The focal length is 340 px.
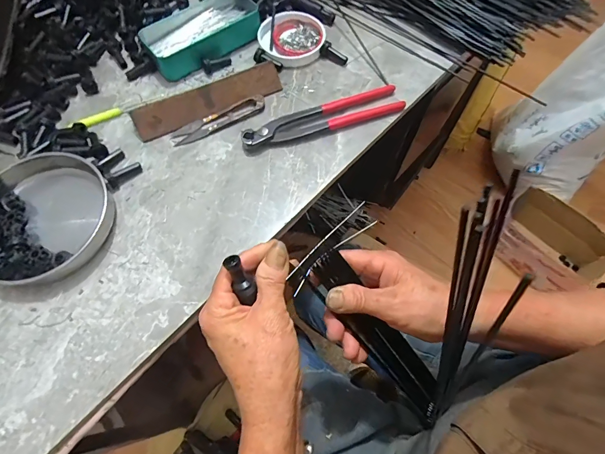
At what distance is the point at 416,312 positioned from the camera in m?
0.269

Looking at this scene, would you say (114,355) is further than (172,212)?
No

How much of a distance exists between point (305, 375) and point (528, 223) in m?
1.081

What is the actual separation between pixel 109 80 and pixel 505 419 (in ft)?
1.856

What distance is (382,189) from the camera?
1.059 metres

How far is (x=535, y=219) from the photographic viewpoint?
116.3 centimetres

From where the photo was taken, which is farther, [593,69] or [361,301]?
[593,69]

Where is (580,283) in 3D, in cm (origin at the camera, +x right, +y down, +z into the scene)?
(82.1, 16.6, 101.1)

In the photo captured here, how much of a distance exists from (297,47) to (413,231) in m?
0.900

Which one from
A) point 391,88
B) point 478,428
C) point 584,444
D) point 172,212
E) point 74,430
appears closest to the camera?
point 584,444

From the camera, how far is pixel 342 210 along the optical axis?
3.853 feet

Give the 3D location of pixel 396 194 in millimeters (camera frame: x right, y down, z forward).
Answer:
(301, -104, 1089)

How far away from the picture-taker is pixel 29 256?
13.32 inches

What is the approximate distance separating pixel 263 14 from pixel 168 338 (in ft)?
1.520

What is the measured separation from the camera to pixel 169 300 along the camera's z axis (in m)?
0.326

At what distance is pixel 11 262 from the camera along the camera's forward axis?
13.06 inches

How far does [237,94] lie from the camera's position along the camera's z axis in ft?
1.400

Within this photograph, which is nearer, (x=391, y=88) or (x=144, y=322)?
(x=144, y=322)

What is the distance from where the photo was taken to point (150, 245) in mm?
353

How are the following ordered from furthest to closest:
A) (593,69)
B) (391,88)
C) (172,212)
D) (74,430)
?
(593,69), (391,88), (172,212), (74,430)

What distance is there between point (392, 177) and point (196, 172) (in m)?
0.732

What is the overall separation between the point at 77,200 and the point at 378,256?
0.332 metres

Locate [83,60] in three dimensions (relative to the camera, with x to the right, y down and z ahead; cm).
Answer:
(-29.4, -22.3, 45.9)
